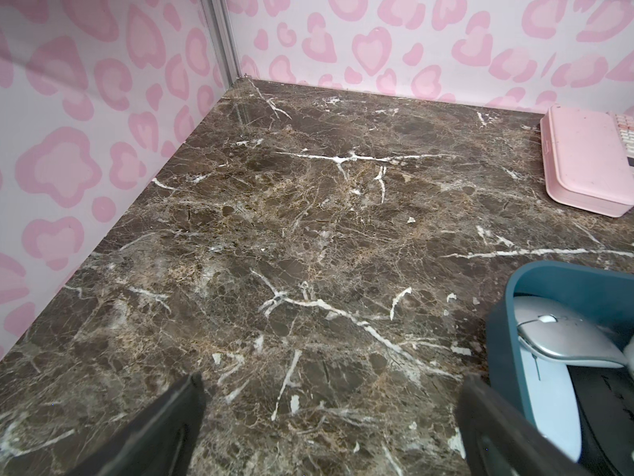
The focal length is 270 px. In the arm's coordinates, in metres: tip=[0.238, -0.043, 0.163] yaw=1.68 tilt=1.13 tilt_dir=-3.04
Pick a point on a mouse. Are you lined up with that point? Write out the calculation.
Mouse: at (557, 334)
Spot straight below the gripper: (326, 428)
Error right in the picture ≈ 0.185 m
Error up in the picture ≈ 0.054 m
Picture right, in the arm's axes = (cos(yaw), sin(yaw)) = (cos(1.68), sin(1.68)) = (-0.109, 0.994)
Picture up, in the arm's axes = (-sin(yaw), cos(yaw)) = (-0.994, -0.109)
Move = error right × picture right + error up × picture up = 0.185 × (-0.109, 0.994) + 0.054 × (-0.994, -0.109) = (-0.074, 0.178) m
Goal = tip + move = (0.238, -0.043) + (-0.074, 0.178) = (0.164, 0.135) m
Distance to move = √((-0.074)² + 0.178²) = 0.193 m
Lined up (within 0.02 m)? 0.193 ≥ 0.02, so no
